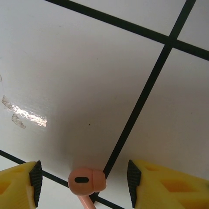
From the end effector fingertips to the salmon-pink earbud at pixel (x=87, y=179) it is 0.8cm.
